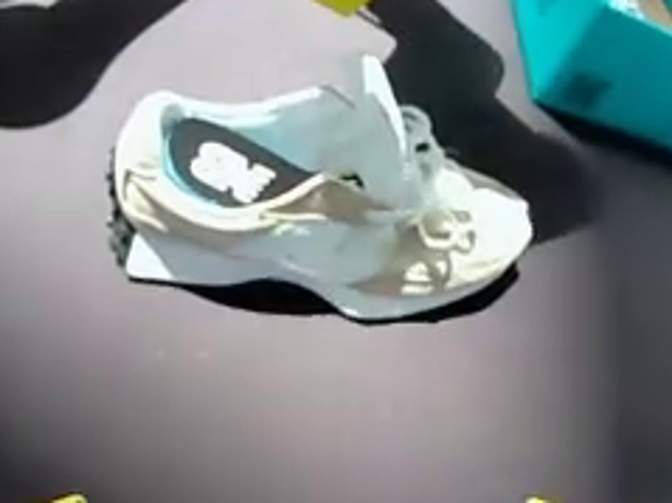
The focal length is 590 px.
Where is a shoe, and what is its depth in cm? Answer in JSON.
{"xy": [327, 192], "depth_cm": 31.8}
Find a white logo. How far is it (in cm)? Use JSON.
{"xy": [220, 167], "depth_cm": 34.2}
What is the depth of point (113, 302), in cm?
38.0
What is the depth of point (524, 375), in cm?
41.5
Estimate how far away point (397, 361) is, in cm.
40.2
